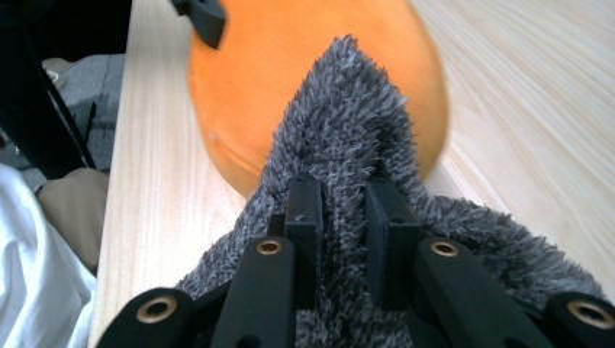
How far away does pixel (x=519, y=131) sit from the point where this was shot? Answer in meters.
Somewhere near 0.210 meters.
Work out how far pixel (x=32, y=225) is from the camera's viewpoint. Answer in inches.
About 10.2 inches.
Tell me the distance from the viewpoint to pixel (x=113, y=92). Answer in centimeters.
139.3 centimeters, roughly.
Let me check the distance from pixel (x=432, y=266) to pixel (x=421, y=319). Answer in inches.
0.5 inches
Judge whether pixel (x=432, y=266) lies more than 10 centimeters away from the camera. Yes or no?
no
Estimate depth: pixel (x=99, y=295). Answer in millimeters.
That's 163 millimeters.
